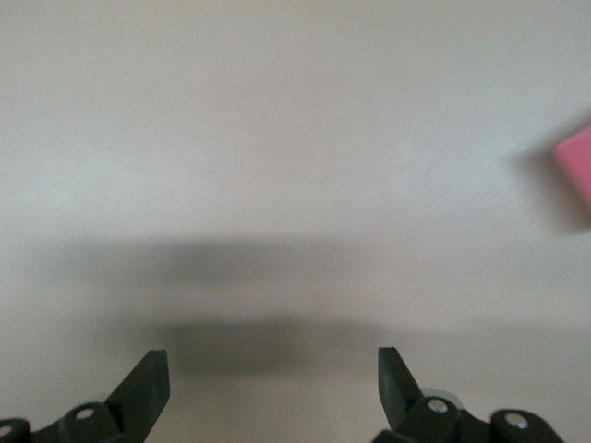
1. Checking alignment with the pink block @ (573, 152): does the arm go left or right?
right
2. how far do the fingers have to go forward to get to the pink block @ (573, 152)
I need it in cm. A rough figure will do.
5
